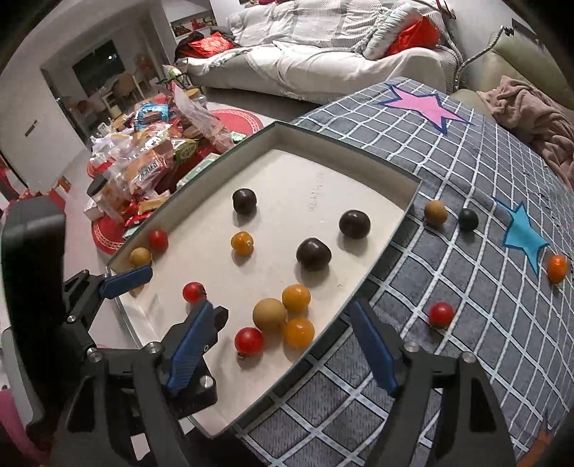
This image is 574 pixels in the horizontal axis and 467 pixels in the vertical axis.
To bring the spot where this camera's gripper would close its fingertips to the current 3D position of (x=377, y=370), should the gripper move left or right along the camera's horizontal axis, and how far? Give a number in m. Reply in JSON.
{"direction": "right", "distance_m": 0.034}

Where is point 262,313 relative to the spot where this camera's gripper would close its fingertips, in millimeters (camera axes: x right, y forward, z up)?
(-15, 28, -14)

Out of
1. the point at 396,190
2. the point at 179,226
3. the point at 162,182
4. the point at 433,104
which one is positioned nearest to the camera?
the point at 396,190

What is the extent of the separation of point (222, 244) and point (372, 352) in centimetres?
17.9

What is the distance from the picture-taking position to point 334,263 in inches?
7.56

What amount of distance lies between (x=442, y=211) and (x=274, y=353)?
0.21 metres

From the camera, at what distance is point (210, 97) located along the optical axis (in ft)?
6.45

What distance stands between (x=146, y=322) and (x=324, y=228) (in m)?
0.21

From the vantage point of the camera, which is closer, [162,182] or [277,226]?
[277,226]

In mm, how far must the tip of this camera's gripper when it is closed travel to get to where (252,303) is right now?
63

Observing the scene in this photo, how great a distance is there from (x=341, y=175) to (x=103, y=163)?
2.197 ft

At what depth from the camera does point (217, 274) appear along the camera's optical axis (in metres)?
0.20

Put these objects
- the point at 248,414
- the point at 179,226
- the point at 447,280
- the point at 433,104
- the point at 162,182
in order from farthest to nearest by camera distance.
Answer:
the point at 162,182, the point at 433,104, the point at 179,226, the point at 447,280, the point at 248,414

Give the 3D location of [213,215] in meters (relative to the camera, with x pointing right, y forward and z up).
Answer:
(-0.078, 0.244, 0.035)

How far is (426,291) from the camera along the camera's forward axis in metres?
0.17

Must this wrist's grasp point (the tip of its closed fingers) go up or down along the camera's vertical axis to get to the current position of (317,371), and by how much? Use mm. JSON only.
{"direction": "down", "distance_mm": 61}

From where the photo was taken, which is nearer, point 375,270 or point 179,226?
point 375,270

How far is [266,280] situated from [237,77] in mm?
1932

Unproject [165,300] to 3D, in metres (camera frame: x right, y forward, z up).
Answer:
(-0.118, 0.198, -0.056)

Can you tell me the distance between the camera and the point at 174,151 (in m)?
0.52

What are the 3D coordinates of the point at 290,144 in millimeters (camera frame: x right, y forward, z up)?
(12, 280, 137)

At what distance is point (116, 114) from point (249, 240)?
5000mm

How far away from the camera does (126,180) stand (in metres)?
0.50

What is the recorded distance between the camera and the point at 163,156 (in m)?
0.52

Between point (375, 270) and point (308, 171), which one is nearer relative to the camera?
point (375, 270)

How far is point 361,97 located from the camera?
1.171 feet

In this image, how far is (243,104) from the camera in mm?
1616
